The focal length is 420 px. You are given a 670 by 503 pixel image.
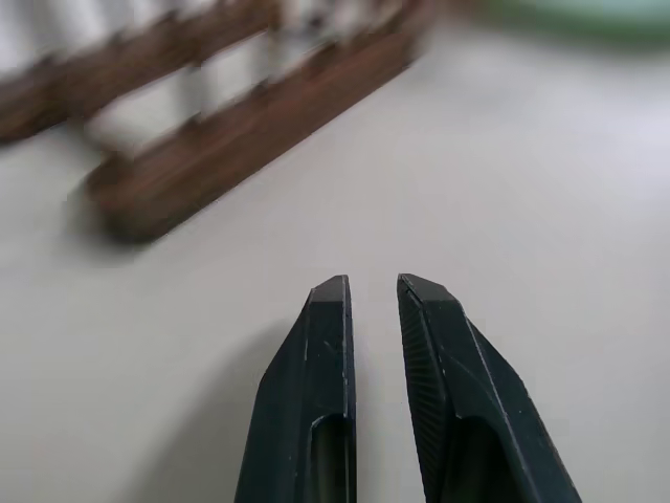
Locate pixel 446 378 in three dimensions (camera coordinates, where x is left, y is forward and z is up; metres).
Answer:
(-0.017, 0.063, -0.019)

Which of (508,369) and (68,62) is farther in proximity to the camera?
(68,62)

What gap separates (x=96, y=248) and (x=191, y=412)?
0.232 feet

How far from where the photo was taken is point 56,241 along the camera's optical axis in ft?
0.455

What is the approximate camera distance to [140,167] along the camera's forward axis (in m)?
0.136

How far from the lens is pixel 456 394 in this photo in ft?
0.201

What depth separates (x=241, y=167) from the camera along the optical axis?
6.29 inches

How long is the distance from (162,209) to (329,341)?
9.3cm

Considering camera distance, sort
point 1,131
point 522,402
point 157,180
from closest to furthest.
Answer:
point 522,402, point 157,180, point 1,131

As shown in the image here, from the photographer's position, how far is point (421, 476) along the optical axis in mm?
68

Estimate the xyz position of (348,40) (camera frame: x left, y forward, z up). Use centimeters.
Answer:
(-0.6, 21.4, 11.1)

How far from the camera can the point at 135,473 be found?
91mm

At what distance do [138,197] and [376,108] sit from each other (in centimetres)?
12.4

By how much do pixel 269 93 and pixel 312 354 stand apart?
5.43 inches

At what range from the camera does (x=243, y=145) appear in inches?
6.12

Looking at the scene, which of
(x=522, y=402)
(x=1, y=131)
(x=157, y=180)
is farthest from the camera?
(x=1, y=131)

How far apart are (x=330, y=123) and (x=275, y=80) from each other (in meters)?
0.031

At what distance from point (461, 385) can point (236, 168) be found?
12.2 centimetres

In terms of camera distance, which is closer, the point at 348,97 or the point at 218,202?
the point at 218,202

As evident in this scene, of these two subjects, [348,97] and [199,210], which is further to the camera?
[348,97]

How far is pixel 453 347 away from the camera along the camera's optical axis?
0.223ft

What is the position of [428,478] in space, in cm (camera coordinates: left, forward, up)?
(-1.6, 6.9, -3.8)

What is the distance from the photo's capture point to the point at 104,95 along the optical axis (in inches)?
7.71
